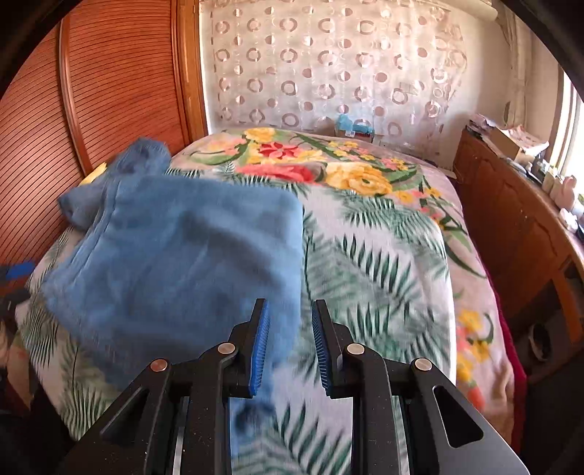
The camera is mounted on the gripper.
[request] How far off is the point at (312, 72) from whoever took this picture?
A: 540.7 centimeters
B: 342.5 centimeters
C: 217.0 centimeters
D: 137.5 centimeters
[reply] D
[request] the point at (312, 234) vs the point at (441, 356), which is further away
A: the point at (312, 234)
B: the point at (441, 356)
[reply] A
[request] How far is the point at (462, 353) from where the picture was taken?
A: 11.5 centimeters
B: 37.9 centimeters
C: 25.5 centimeters
D: 17.1 centimeters
[reply] B
[request] depth from camera for the point at (435, 86)
A: 113.1 centimeters
B: 245.8 centimeters
[reply] A
[request] Checking: how far is the point at (350, 98) from my camera right now?
A: 146.2 centimeters
B: 232.9 centimeters
C: 371.0 centimeters
D: 591.1 centimeters
[reply] A
[request] Estimate the distance that separates the point at (314, 192) and the point at (350, 98).
A: 53.2 centimeters
B: 92.6 centimeters
C: 161.2 centimeters
D: 30.5 centimeters
[reply] C
